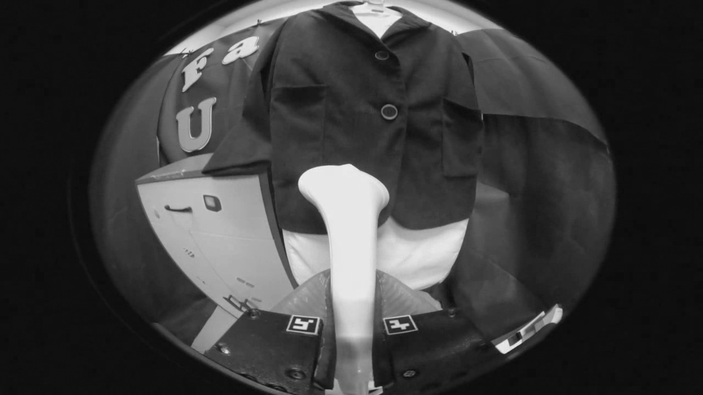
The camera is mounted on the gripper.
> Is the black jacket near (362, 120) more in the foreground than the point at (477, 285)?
Yes.
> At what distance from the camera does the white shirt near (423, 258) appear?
About 28.4 cm.
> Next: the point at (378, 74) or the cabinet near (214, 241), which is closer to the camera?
The point at (378, 74).
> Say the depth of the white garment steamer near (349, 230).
About 12.1 cm.
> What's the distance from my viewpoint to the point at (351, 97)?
About 19.8 cm.
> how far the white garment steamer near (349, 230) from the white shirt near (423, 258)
About 22.5 cm.
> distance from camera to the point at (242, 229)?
About 29.6 cm.
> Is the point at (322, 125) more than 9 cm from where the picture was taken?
Yes.
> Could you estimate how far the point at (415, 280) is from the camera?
About 29.9 cm.
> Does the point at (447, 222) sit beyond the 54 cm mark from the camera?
No.
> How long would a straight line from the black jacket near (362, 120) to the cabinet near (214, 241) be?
About 42.7 cm.
